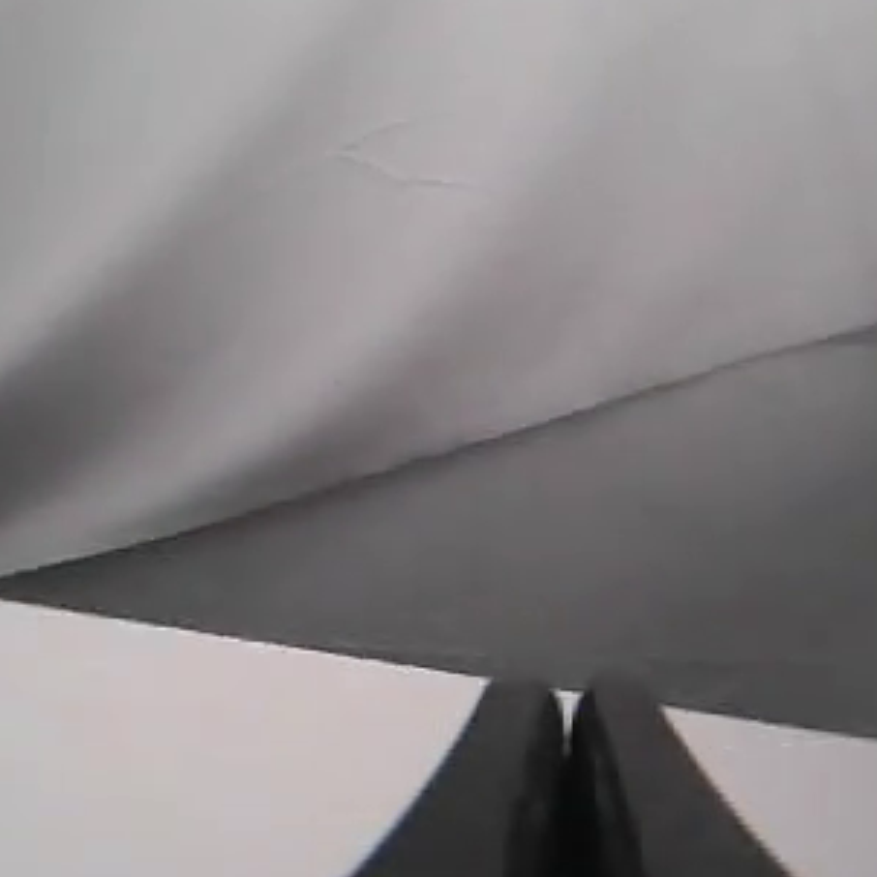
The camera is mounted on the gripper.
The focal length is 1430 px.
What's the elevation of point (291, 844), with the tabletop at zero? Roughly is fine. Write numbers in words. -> zero centimetres
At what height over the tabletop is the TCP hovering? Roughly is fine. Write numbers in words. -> thirty centimetres
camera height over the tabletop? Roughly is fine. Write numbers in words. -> thirty-seven centimetres
